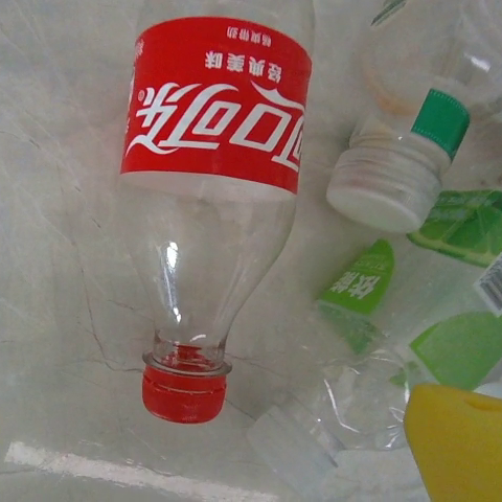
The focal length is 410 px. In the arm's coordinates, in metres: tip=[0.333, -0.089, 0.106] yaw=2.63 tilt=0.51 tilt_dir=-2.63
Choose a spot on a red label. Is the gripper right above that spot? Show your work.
Red label: pixel (210, 136)
Going straight down, the gripper lands at: (157, 352)
Offset right in the image: about 0.012 m
Offset up in the image: about 0.067 m
Image right, in the arm's axes = (cos(yaw), sin(yaw)) = (cos(2.63), sin(2.63)) = (-0.872, 0.490)
Image up, in the arm's axes = (-sin(yaw), cos(yaw)) = (-0.490, -0.872)
Move = offset right * image right + offset up * image up = 0.012 * (-0.872, 0.490) + 0.067 * (-0.490, -0.872) = (-0.043, -0.053) m
Goal = tip + move = (0.333, -0.089) + (-0.043, -0.053) = (0.290, -0.142) m
Distance to move = sqrt((-0.043)^2 + (-0.053)^2) = 0.068 m
Lined up (within 0.02 m)? 0.068 >= 0.02, so no
